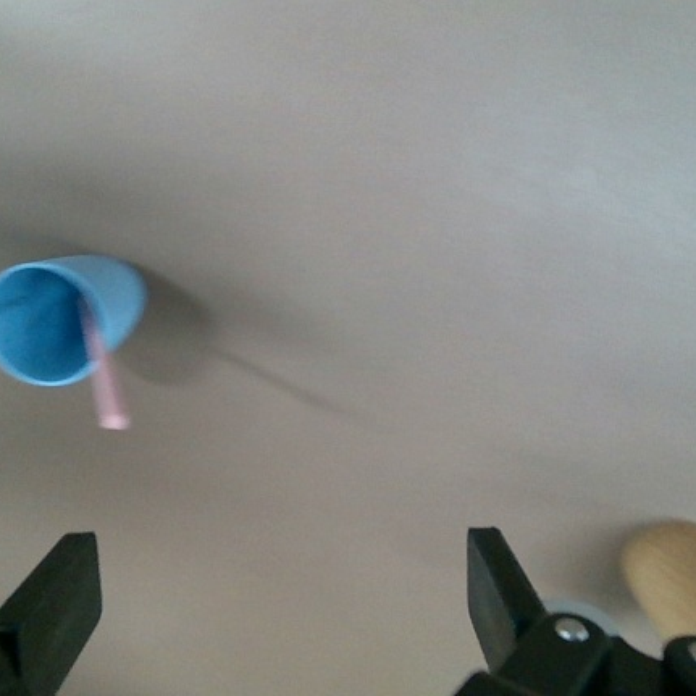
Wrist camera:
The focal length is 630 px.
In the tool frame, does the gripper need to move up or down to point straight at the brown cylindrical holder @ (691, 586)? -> Down.
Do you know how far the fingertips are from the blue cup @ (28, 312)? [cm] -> Around 32.0 centimeters.
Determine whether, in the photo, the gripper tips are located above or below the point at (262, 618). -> Above.
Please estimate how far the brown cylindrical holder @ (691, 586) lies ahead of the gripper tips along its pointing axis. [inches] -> Around 9.5 inches.
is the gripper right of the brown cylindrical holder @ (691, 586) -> Nope.
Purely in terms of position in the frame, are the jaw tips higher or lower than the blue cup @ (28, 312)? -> Lower.
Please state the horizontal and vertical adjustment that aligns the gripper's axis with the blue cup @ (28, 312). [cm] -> Left: 18.7 centimeters, then up: 2.9 centimeters.
